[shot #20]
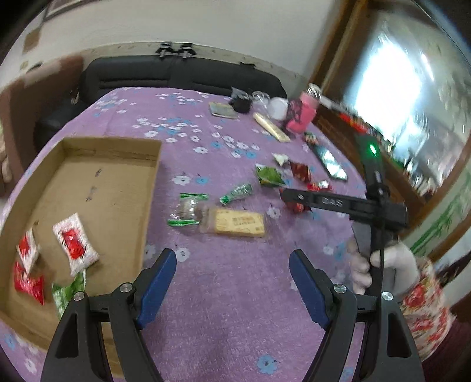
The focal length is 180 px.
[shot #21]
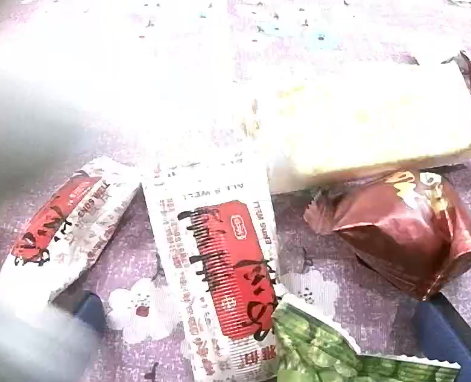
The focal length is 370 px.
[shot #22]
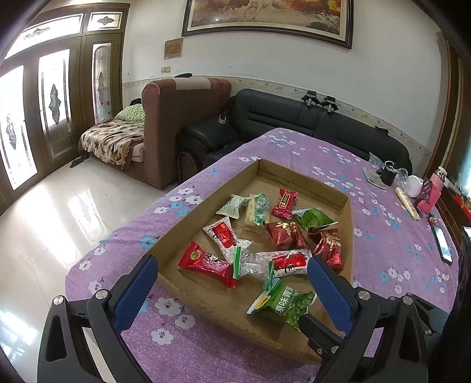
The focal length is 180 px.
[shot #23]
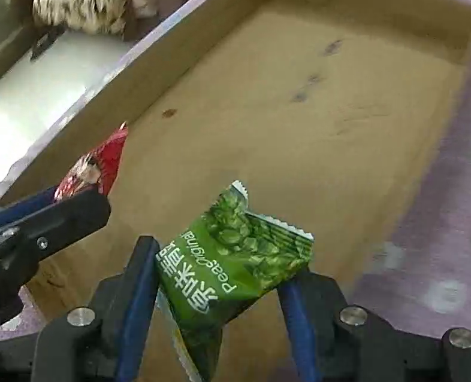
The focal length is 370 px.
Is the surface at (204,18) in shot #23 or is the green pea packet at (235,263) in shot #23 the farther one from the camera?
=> the surface at (204,18) in shot #23
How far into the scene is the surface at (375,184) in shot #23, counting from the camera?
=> 18.2 centimeters
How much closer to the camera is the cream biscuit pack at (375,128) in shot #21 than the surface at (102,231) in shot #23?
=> 10.9 centimeters
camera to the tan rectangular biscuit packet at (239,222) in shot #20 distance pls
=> 23.1 centimeters
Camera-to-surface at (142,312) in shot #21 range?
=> 11.3 centimeters
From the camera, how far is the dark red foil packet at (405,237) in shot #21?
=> 8.9 centimeters
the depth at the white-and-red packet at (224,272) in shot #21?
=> 9.9 centimeters
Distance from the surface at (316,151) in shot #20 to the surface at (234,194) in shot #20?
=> 35.8 centimeters
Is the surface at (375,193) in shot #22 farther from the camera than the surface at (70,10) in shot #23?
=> no
